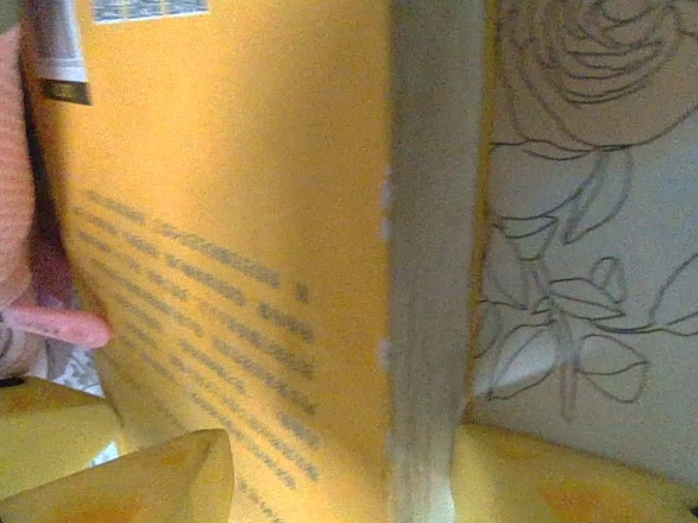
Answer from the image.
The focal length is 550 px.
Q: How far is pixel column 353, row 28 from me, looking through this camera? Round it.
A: 6 cm
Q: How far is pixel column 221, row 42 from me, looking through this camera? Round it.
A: 8 cm
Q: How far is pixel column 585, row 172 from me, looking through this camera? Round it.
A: 7 cm
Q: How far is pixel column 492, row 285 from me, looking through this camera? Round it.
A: 8 cm
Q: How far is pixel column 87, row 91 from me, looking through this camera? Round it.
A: 12 cm
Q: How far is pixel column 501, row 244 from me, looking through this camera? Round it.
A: 8 cm
